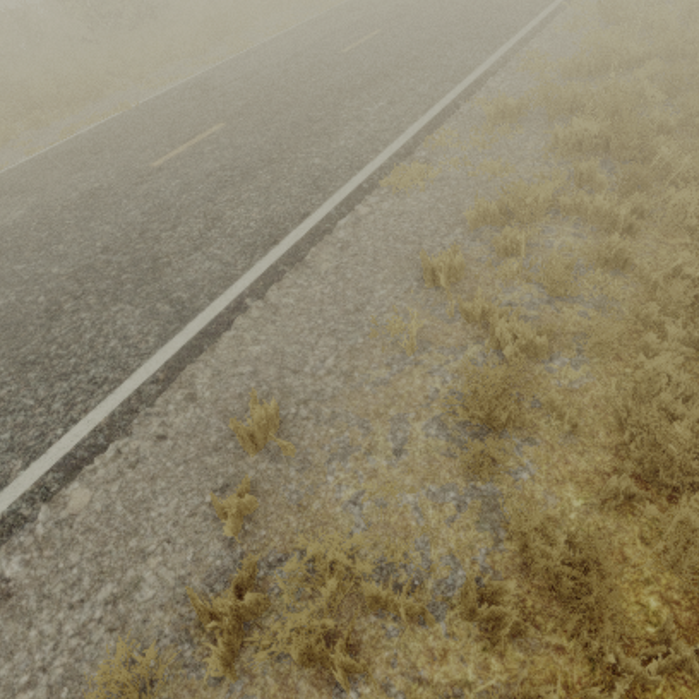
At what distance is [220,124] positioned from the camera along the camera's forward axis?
9796mm

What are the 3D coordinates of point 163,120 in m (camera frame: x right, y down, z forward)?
(-3.77, -4.64, 10.55)

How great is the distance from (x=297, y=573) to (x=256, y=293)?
11.0 feet

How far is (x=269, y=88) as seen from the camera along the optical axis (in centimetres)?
1089

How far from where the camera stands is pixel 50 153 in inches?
412

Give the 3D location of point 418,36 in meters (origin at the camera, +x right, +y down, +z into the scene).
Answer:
(1.62, -7.32, 11.93)

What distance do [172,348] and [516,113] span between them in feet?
21.0

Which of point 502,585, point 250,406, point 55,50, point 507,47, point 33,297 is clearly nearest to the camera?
point 502,585

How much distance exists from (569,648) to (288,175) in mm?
6558

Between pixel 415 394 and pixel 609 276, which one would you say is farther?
pixel 609 276

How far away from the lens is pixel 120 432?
5.13 metres

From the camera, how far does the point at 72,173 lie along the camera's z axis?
30.4 feet

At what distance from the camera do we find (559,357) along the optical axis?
498cm

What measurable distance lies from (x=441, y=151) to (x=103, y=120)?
790 cm

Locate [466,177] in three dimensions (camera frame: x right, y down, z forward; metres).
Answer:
(1.65, -2.44, 7.45)

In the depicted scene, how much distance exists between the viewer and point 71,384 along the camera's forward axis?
547cm

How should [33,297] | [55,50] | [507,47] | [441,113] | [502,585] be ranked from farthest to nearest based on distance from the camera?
[55,50] → [507,47] → [441,113] → [33,297] → [502,585]

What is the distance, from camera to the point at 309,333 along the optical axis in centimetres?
571

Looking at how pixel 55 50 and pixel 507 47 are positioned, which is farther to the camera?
pixel 55 50

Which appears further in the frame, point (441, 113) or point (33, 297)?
point (441, 113)

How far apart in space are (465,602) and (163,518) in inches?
91.9

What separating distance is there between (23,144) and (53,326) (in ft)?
26.3

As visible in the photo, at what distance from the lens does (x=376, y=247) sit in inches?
260
